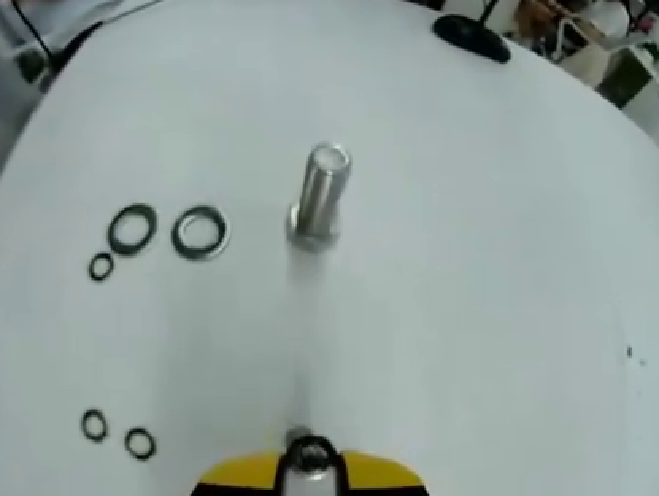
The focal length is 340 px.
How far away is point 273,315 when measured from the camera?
17.6 cm

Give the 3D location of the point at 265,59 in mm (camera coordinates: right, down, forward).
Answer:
(-52, -172, 266)

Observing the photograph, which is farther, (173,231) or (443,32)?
(443,32)

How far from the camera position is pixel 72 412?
0.131m

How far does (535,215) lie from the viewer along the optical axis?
24.8 centimetres

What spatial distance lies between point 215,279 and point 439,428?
0.503 feet

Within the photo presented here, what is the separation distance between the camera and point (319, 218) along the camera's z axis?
17.2cm

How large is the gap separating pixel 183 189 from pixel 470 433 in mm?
233

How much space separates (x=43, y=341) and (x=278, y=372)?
0.148 meters

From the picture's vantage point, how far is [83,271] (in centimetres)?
16.5

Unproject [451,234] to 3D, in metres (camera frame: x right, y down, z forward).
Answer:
(0.083, -0.011, 0.219)

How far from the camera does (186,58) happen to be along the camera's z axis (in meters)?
0.257

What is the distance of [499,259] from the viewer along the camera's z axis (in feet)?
0.722

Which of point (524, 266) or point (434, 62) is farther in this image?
point (434, 62)

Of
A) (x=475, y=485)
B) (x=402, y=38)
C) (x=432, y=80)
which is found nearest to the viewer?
(x=475, y=485)

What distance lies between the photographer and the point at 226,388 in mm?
155

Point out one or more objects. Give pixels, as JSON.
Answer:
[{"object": "small washer", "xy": [313, 453]}]

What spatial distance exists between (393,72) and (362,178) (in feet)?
0.469
